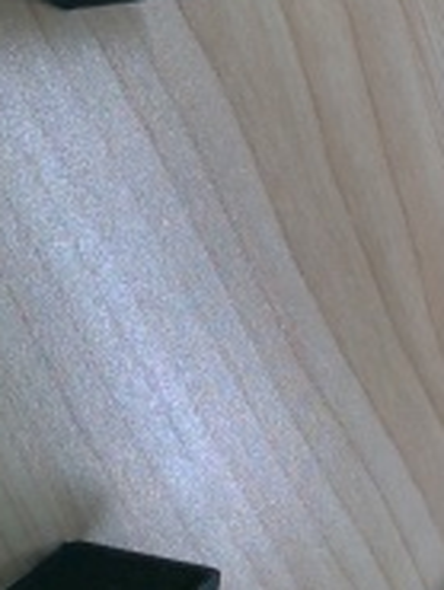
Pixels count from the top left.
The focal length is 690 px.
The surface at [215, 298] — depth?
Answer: It's about 115 millimetres away.
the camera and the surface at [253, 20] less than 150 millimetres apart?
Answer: Yes.
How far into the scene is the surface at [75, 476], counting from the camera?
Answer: Its depth is about 106 millimetres.
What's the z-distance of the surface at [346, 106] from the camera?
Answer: Depth: 124 millimetres.
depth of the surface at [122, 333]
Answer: Approximately 107 millimetres.
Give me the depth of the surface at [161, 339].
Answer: It's about 111 millimetres away.
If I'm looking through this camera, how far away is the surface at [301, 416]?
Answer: Around 125 millimetres.
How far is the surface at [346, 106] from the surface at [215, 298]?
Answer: Best guess: 42 millimetres.
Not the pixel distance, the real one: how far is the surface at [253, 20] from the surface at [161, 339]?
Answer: I get 55 millimetres.
